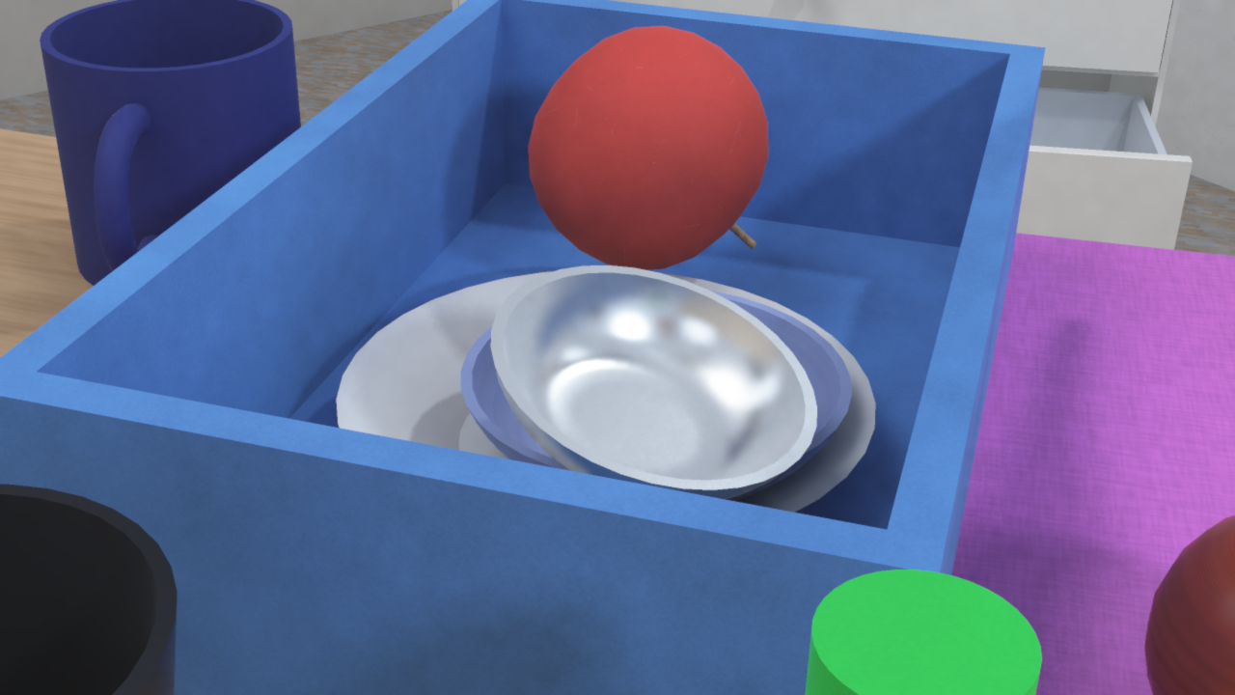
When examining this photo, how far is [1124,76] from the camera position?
1.72m

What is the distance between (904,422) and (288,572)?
0.20 meters

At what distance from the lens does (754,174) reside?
1.559 feet

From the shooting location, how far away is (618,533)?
0.29 m

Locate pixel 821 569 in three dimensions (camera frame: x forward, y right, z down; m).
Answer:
(0.283, 0.037, 0.040)

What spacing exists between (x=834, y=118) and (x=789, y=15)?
3.409 ft

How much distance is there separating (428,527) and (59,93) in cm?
26.1

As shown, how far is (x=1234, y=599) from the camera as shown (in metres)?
0.31

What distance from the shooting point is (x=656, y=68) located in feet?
1.51

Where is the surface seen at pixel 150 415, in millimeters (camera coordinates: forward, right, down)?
(316, -94, 14)

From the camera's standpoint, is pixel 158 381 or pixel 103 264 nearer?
pixel 158 381

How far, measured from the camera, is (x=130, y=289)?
0.36m

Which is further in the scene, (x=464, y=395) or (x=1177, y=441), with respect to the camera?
(x=1177, y=441)

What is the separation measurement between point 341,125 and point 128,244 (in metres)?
0.07

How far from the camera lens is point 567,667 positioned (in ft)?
1.02

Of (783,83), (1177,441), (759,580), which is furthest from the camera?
(783,83)

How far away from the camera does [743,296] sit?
479mm
